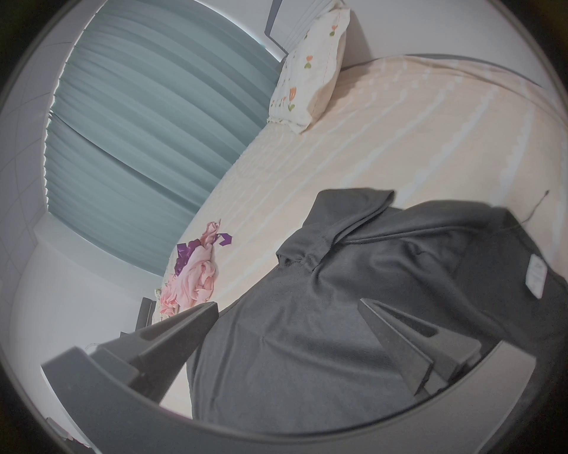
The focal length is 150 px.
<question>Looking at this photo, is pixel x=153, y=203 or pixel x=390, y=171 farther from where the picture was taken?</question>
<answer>pixel x=153, y=203</answer>
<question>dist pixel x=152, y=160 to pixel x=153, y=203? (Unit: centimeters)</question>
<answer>47.9 centimetres</answer>
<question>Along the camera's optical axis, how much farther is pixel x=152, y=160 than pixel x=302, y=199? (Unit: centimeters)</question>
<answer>84.5 centimetres</answer>
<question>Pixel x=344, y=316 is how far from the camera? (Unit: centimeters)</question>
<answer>12.5 centimetres</answer>
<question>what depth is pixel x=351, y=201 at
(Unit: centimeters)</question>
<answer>16.6 centimetres</answer>
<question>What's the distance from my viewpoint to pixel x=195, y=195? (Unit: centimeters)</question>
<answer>144.7 centimetres</answer>
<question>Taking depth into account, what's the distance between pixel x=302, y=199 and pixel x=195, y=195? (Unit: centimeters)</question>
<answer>154.6 centimetres</answer>
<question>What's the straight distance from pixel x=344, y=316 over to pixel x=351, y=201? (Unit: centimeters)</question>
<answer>12.2 centimetres</answer>
